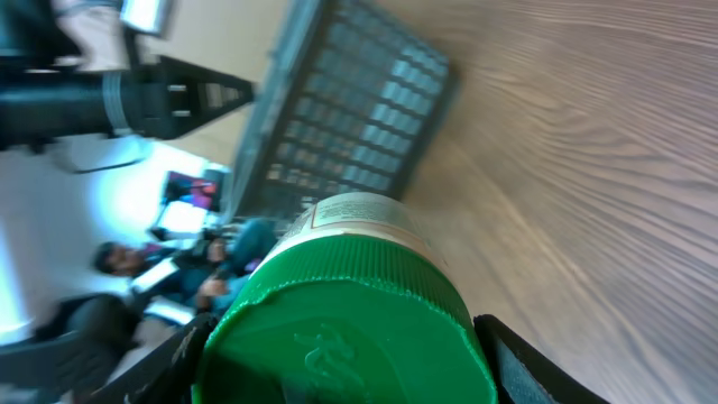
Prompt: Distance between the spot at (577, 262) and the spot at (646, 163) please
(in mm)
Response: approximately 107 millimeters

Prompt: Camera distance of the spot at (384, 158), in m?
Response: approximately 0.62 meters

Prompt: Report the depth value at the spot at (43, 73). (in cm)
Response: approximately 30 centimeters

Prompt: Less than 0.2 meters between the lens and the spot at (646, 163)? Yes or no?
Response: no

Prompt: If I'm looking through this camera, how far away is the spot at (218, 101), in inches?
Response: approximately 13 inches

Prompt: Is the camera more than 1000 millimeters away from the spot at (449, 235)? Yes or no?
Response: no

